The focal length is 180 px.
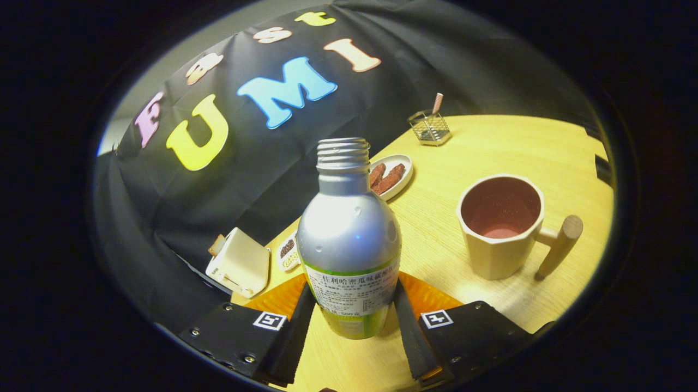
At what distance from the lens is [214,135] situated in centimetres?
47.7

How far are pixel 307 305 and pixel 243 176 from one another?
63.4 centimetres

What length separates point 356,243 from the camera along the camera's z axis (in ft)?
0.268

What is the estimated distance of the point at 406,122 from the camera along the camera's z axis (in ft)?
2.349

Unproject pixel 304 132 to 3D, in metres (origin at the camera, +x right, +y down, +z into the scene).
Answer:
(-0.185, -0.300, 0.596)

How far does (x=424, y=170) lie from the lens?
1.276 ft

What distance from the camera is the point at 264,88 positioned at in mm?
486

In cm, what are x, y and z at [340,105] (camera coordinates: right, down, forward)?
(-5.6, -44.0, 60.6)

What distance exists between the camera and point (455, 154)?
0.365 metres

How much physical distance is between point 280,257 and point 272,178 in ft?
1.102

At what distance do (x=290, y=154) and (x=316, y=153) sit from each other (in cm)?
9.8

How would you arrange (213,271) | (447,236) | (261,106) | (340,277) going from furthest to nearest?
(261,106)
(213,271)
(447,236)
(340,277)

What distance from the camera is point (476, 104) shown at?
0.506 metres

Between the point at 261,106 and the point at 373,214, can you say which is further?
the point at 261,106

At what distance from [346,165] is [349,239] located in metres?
0.040

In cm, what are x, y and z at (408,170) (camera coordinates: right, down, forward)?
(12.1, -8.4, 37.8)

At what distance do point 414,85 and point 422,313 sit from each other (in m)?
0.970

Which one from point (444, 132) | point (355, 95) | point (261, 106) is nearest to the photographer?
point (444, 132)

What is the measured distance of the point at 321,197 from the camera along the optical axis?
0.094 m

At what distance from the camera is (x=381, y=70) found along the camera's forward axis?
592 millimetres

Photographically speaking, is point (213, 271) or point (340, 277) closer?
point (340, 277)

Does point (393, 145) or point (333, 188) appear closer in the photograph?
point (333, 188)

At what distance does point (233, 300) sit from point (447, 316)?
2.161ft
